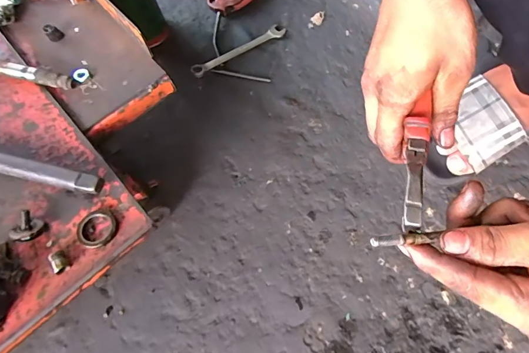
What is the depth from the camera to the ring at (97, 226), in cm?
27.6
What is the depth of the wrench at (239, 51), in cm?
55.4
